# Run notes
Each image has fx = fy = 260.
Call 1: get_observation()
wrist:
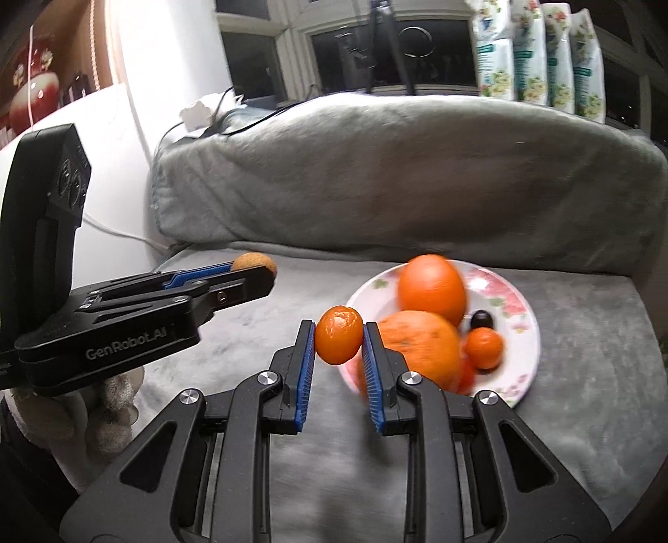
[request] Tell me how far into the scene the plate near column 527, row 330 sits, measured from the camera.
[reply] Approximately 0.173 metres.
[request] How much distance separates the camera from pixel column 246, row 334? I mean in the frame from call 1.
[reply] Approximately 0.273 metres.
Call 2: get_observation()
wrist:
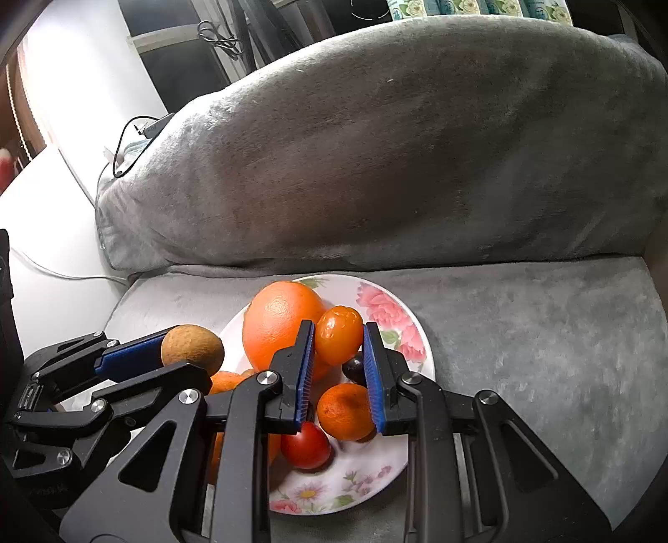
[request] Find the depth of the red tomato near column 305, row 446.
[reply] Approximately 0.121 metres.
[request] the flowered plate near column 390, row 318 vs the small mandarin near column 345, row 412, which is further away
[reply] The flowered plate.
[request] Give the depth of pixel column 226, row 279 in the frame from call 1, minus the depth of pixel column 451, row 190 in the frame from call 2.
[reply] -0.036 metres.
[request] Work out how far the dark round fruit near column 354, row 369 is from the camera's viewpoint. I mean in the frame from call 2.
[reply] Approximately 0.150 metres.
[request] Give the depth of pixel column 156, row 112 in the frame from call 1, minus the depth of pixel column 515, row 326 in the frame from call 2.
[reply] 0.217 metres.
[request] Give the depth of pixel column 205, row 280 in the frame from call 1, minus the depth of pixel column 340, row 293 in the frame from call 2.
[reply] -0.082 metres.
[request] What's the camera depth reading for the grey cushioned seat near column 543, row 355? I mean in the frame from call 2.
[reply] Approximately 0.124 metres.
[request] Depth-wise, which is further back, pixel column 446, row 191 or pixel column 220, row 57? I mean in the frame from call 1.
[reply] Pixel column 220, row 57.
